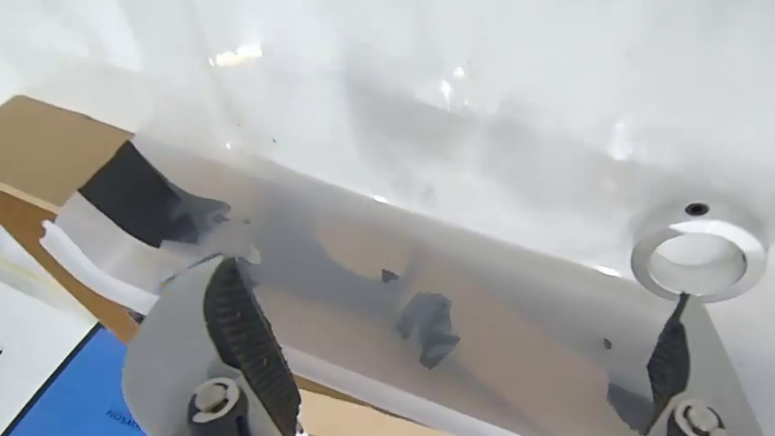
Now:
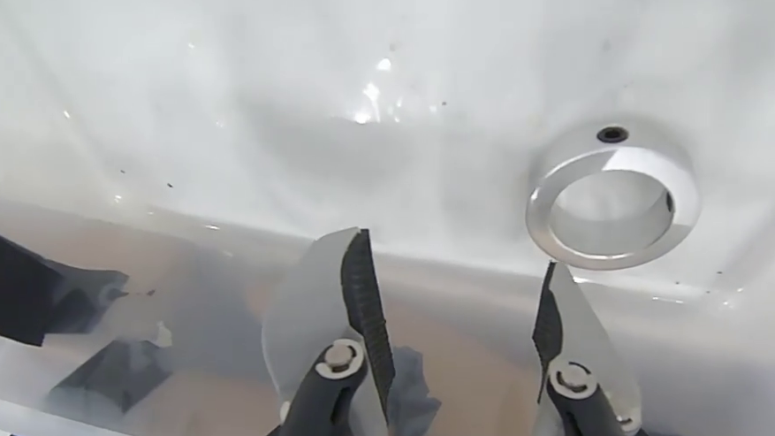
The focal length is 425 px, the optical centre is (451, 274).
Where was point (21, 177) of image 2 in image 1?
[153, 118]
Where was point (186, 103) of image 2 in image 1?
[302, 74]
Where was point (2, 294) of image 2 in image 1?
[137, 203]
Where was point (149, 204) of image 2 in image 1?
[253, 153]
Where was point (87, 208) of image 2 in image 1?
[202, 151]
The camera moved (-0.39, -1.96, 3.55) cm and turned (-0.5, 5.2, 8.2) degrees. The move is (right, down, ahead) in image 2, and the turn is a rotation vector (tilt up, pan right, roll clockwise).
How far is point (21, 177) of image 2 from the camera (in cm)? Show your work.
Same point in image 1: (153, 118)
Lens distortion: too large to triangulate
Depth ≈ 18.3 cm
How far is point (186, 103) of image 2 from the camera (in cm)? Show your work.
Same point in image 1: (302, 74)
Lens distortion: too large to triangulate
Depth ≈ 13.8 cm
